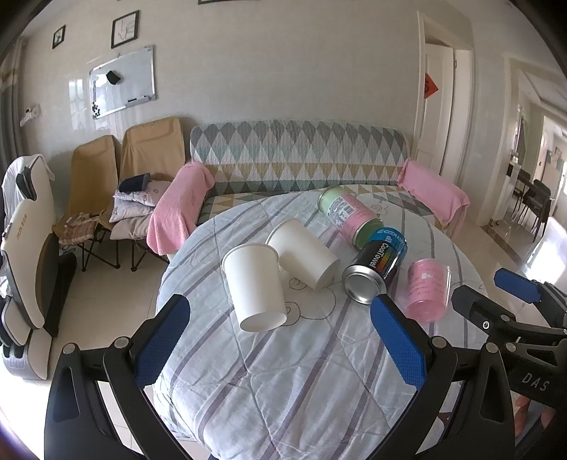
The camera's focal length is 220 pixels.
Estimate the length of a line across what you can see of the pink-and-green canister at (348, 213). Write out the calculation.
Real span: about 6.1 cm
Edge pixels: (336, 226), (361, 201)
Span in pixels = sqrt((361 - 336)^2 + (226 - 201)^2) = 35 px
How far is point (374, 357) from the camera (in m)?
0.196
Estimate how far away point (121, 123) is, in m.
1.142
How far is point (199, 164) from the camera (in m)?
1.200
